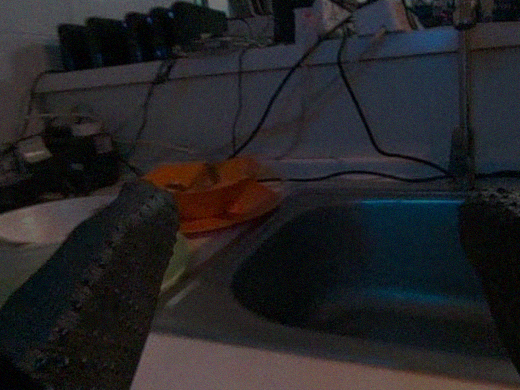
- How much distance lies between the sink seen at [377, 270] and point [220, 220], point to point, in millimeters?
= 249
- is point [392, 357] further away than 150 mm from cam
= yes
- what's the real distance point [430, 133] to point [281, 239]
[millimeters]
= 294
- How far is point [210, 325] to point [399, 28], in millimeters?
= 490
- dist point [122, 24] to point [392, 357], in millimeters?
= 915
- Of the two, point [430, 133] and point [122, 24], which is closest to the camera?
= point [430, 133]
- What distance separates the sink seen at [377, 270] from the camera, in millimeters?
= 651
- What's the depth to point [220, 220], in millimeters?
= 609
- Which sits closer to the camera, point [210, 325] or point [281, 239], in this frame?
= point [210, 325]
